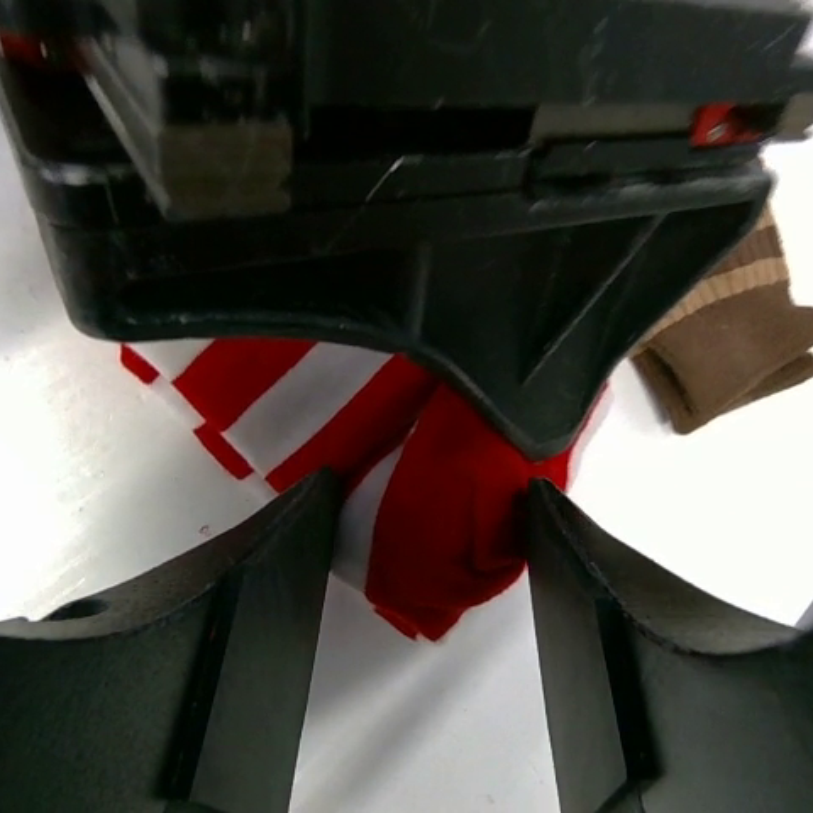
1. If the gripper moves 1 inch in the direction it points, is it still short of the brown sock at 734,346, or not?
yes
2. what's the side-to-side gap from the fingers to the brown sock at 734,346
right 4 inches
